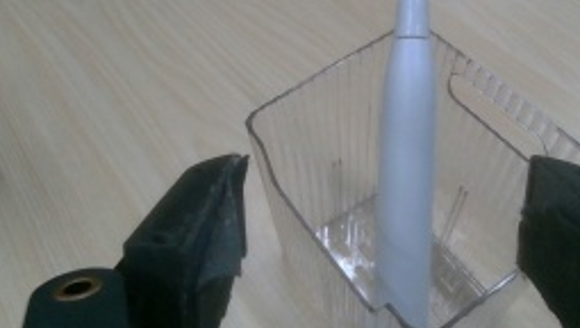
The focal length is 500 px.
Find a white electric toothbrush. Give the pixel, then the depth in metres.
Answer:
(406, 178), 0.199 metres

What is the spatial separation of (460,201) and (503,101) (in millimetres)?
69

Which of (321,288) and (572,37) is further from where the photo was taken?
(572,37)

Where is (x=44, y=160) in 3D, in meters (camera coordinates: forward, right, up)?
(0.331, -0.155, 0.002)

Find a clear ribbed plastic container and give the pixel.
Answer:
(310,108)

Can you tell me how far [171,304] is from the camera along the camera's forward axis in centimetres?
7.0

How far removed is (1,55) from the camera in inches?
15.70

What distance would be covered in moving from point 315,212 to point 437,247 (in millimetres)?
72

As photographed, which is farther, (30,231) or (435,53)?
(30,231)

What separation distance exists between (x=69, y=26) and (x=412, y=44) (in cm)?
32.4

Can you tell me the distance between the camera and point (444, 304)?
251 mm

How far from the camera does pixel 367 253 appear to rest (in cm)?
27.3

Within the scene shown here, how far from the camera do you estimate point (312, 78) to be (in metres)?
0.202

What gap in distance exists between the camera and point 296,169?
0.235 meters

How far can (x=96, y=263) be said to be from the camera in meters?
0.283

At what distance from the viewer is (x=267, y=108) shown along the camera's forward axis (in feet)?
0.649

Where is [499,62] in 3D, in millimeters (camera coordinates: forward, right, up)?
(363, 160, 77)

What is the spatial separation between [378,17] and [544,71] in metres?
0.139

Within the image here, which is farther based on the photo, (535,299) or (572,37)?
(572,37)
